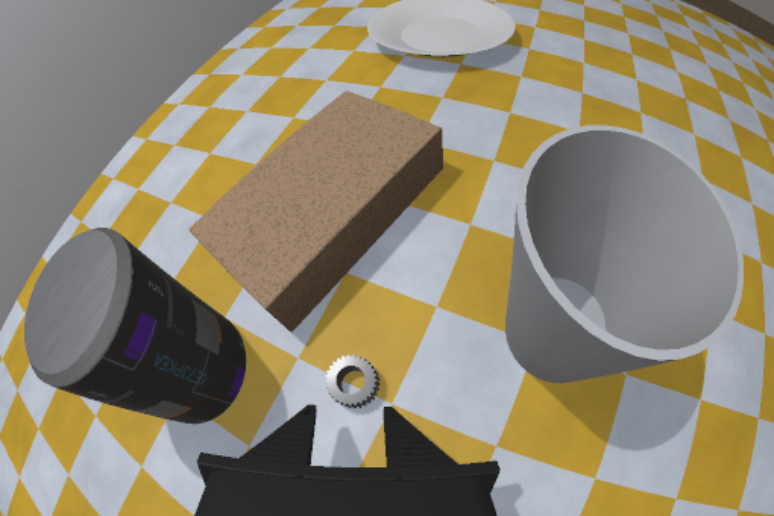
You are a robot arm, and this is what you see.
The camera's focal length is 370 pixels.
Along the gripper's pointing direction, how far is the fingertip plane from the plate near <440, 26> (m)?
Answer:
roughly 0.281 m
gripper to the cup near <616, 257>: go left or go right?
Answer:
right
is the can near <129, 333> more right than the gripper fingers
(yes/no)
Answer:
no
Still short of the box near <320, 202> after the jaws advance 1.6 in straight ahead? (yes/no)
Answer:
yes
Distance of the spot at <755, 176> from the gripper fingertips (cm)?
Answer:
roughly 39.5 cm
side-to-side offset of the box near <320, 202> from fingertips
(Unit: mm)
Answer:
left: 17 mm
